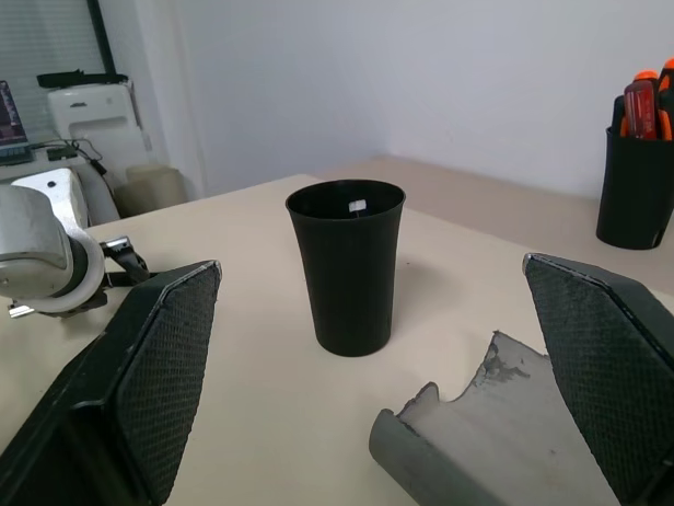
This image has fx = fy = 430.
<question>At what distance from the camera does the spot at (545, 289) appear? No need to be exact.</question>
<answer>~4 in</answer>
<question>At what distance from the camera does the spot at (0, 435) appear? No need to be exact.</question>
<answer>~11 in</answer>
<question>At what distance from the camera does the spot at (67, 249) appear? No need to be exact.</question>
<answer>~11 in</answer>
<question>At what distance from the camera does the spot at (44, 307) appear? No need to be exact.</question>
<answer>~12 in</answer>
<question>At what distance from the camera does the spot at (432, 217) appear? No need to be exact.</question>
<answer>~22 in</answer>
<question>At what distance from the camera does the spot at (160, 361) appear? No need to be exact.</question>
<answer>~3 in</answer>
